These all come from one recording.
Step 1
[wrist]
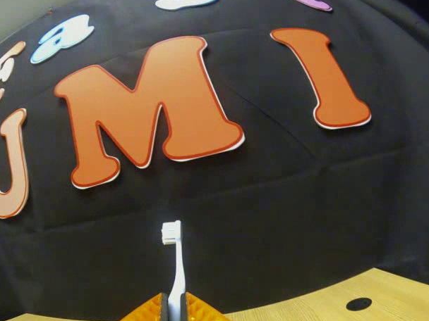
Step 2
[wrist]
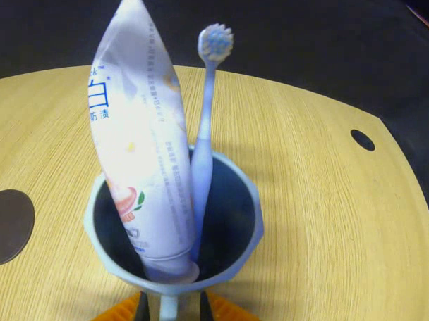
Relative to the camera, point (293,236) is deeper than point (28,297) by 9.6 centimetres.
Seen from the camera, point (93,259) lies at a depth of 15.9 centimetres.
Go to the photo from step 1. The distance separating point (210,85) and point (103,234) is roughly 44.6 centimetres.
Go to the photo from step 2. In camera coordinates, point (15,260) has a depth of 13.4 centimetres.
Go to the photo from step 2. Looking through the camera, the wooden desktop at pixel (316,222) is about 22.6 centimetres away.
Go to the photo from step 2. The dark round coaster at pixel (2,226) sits 15.2 centimetres from the camera.
